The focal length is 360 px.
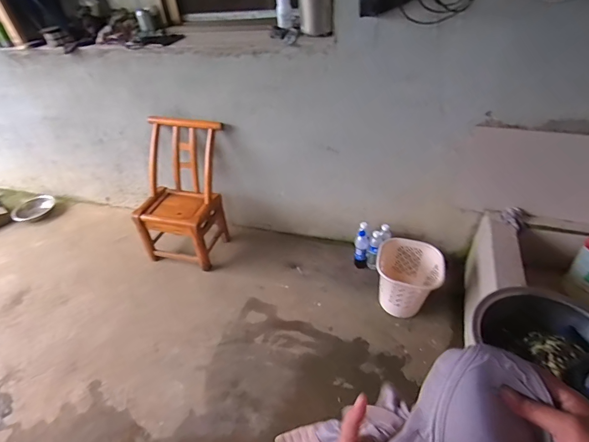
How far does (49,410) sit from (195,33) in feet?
5.866

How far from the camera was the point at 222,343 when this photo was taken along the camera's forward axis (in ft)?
5.174

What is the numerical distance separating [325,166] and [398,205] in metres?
0.436

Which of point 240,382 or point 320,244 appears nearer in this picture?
point 240,382

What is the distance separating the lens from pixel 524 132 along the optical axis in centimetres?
155.5

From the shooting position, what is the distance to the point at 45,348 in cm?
162.0

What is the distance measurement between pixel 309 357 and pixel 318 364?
1.84 inches

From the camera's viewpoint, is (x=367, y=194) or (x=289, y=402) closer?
(x=289, y=402)

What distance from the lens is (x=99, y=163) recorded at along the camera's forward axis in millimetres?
2277

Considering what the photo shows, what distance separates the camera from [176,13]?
6.006ft

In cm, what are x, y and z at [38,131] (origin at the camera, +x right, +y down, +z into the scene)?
(-159.9, -56.1, 221.8)

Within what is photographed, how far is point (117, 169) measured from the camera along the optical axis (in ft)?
7.447

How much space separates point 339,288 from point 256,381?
64.4 centimetres

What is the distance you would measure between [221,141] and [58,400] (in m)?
1.353

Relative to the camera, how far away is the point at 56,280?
1.933m

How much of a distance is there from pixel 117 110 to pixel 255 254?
111.1 cm

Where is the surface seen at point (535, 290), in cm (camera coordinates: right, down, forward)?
(77.1, 22.1, 119.0)

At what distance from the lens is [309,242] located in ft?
7.050

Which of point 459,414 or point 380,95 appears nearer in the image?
point 459,414

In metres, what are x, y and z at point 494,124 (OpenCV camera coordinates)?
(0.819, -0.394, 1.517)

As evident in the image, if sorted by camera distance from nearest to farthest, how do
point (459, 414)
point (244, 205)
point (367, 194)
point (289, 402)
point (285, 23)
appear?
1. point (459, 414)
2. point (289, 402)
3. point (285, 23)
4. point (367, 194)
5. point (244, 205)

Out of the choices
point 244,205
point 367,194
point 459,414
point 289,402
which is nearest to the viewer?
point 459,414

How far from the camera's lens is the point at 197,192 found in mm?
1915
